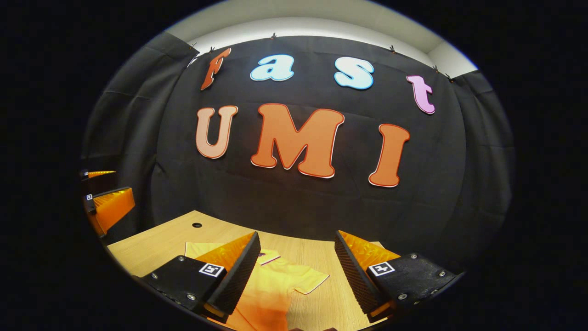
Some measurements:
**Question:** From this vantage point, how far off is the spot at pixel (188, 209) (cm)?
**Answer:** 65.7 cm

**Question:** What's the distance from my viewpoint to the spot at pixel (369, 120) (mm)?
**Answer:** 517 mm

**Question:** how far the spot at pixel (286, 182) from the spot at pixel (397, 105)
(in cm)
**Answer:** 63.9 cm

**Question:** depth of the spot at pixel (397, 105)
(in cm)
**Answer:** 48.9 cm

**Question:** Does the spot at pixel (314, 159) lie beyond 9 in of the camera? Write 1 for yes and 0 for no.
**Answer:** 1

